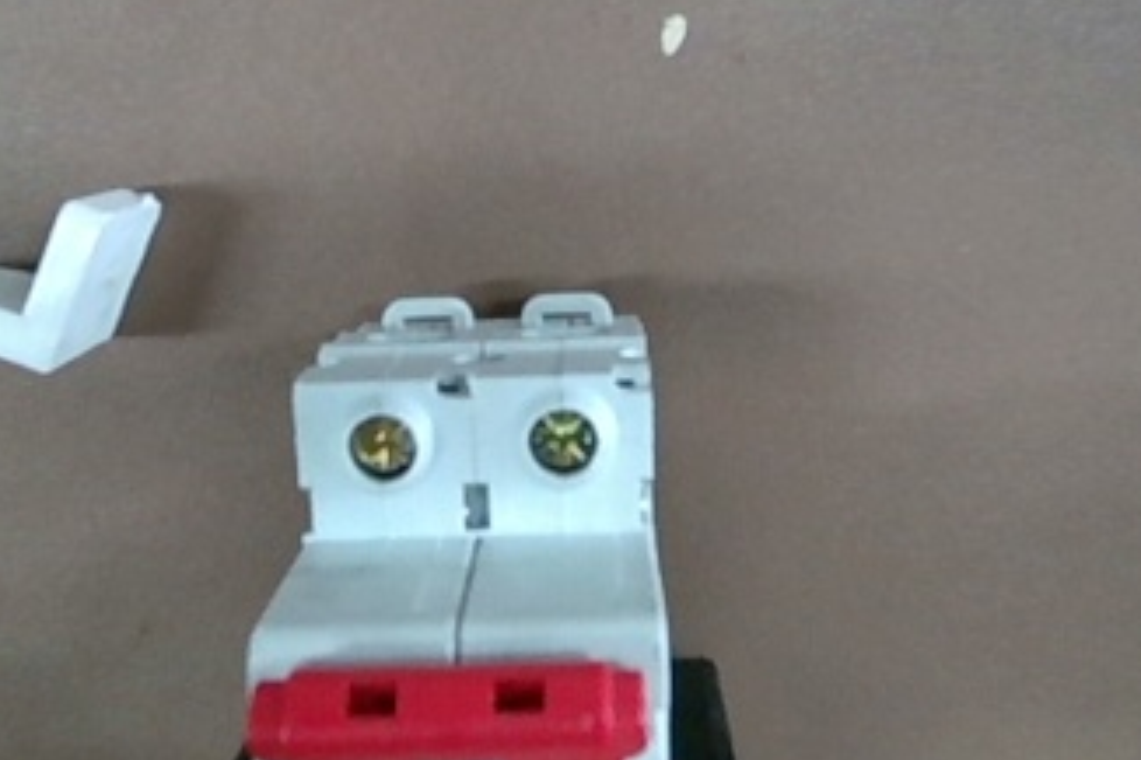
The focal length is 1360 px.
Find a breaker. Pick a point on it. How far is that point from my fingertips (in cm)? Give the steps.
Where the fingertips would meet: pixel (496, 730), depth ≈ 16.4 cm
Breaker: pixel (456, 737), depth ≈ 11.2 cm
Ahead = object depth − fingertip depth = 11.2 − 16.4 = -5.2 cm
Right of the fingertips ≈ 0.0 cm
Down from the fingertips ≈ -1.8 cm
Straight-line distance = √(ahead² + right² + down²) = √((-5.2)² + 0.0² + (-1.8)²) = 5.5 cm
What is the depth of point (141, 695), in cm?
18.8
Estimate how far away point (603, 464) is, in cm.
13.6
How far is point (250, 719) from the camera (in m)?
0.12
